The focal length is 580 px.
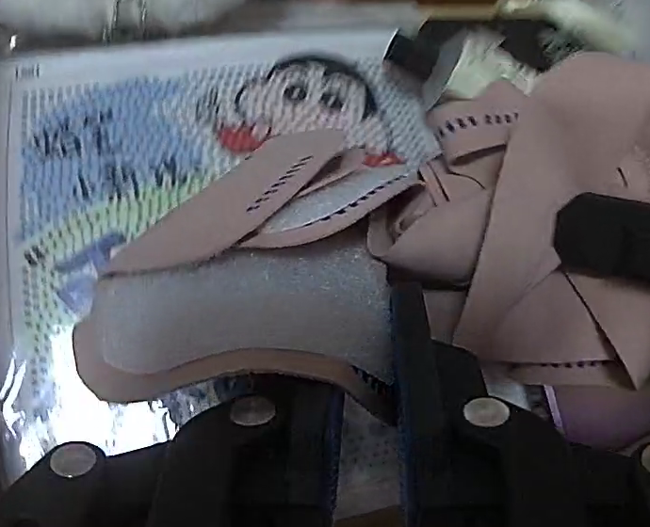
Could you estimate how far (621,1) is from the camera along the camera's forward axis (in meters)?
0.226

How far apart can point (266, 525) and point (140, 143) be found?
0.128m

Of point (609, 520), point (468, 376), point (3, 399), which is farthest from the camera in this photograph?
point (3, 399)

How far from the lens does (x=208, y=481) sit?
70 millimetres

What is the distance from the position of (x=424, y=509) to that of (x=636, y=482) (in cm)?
2.9

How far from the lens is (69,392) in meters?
0.148

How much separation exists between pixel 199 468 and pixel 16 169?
12.7 centimetres

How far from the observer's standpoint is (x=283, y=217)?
11.8 centimetres

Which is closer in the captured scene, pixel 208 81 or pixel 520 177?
pixel 520 177

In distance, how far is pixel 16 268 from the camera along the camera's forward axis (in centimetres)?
15.2

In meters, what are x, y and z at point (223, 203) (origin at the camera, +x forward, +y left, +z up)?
(0.121, 0.021, 0.012)

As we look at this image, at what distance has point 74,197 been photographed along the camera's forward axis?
0.160 m

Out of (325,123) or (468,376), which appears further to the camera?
(325,123)

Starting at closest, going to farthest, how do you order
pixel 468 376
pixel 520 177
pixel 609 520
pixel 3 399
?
pixel 609 520 → pixel 468 376 → pixel 520 177 → pixel 3 399

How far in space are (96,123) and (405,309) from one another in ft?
0.384

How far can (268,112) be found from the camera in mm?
177

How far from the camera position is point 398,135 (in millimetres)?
180

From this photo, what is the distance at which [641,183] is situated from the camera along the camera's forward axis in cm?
12.3

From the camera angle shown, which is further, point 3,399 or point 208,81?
point 208,81

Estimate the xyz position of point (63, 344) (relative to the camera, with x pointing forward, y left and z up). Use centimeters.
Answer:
(15.0, 7.3, -2.5)

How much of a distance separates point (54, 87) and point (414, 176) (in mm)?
121

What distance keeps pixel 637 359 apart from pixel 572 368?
16mm

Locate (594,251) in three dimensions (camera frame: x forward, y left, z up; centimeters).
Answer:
(11.2, -5.6, 0.1)
